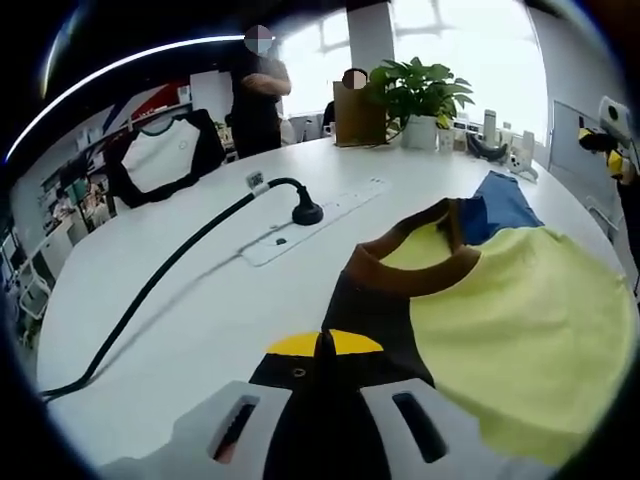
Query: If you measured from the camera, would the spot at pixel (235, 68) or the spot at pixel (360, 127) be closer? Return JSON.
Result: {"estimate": "spot at pixel (360, 127)"}
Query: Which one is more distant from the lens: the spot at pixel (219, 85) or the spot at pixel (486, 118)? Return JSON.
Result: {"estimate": "spot at pixel (219, 85)"}
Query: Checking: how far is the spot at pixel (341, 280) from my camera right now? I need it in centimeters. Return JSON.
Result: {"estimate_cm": 14.2}
